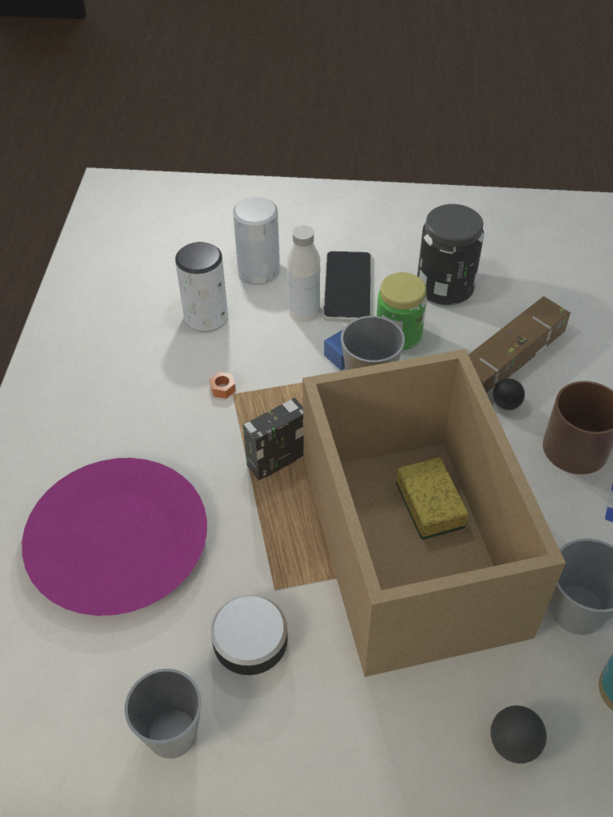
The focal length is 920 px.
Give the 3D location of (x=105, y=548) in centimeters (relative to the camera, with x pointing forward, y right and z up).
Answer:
(112.2, -24.5, -17.1)

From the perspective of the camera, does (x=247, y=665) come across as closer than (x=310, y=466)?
Yes

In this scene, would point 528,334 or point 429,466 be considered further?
point 528,334

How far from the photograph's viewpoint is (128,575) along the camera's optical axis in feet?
3.604

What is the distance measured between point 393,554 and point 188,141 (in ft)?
6.452

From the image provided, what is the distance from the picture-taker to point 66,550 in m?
1.121

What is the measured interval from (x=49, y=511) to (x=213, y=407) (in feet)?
0.860

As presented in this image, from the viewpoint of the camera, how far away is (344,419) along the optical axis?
113.2 cm

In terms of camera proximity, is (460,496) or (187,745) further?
(460,496)

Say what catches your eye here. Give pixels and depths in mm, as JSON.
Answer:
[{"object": "can", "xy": [249, 634], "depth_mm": 1016}, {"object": "phone", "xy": [347, 286], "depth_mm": 1410}]

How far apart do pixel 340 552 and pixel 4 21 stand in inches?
113.35

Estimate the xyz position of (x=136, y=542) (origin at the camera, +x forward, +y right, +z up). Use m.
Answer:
(1.128, -0.209, -0.164)

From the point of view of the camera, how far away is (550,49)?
3077 mm

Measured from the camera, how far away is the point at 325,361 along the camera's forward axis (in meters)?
1.321

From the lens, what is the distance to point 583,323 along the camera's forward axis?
1.367 m

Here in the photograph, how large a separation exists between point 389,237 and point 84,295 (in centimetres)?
49.3

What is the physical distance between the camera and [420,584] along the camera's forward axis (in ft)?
2.959

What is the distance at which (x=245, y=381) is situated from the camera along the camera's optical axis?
1.298 metres
